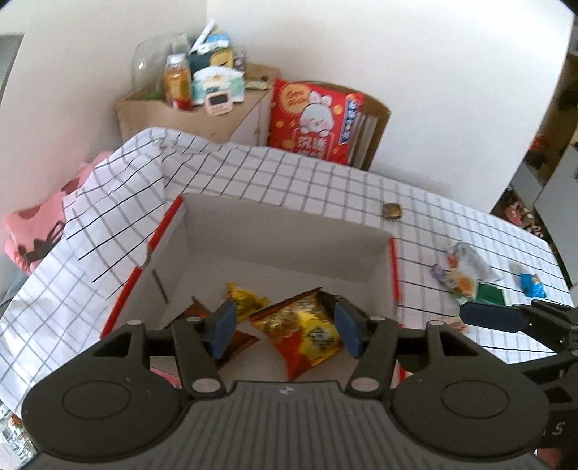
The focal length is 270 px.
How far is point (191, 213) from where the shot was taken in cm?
35.4

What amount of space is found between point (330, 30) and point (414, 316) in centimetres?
106.8

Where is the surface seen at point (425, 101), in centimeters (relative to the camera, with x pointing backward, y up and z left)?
(-94.5, 60.0, -59.9)

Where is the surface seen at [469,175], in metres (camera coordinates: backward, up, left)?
(-1.131, 0.334, -0.941)

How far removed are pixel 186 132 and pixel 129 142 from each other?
13.7 centimetres

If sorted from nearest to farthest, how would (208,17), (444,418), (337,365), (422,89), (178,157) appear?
(444,418) < (337,365) < (178,157) < (208,17) < (422,89)

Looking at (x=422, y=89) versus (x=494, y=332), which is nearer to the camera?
(x=494, y=332)

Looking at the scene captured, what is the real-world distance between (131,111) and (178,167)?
271 mm

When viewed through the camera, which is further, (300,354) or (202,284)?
(202,284)

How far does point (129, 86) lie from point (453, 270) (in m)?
0.892

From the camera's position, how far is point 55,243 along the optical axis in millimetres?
363

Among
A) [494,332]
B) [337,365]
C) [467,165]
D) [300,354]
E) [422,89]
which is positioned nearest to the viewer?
[300,354]

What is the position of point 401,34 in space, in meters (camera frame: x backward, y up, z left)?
(-0.768, 0.818, -0.456)

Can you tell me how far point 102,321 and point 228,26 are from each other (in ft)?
3.906

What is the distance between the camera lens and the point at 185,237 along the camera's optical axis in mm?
363

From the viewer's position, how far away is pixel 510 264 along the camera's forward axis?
0.471 metres

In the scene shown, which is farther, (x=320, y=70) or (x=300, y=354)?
(x=320, y=70)

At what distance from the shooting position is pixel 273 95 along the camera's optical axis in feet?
3.112

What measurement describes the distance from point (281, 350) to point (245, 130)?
0.642m

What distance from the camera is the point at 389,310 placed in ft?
0.891

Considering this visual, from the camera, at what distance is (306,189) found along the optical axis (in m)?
0.533

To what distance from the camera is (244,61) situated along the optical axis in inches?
35.40

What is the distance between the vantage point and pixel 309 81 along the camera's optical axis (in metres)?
1.020
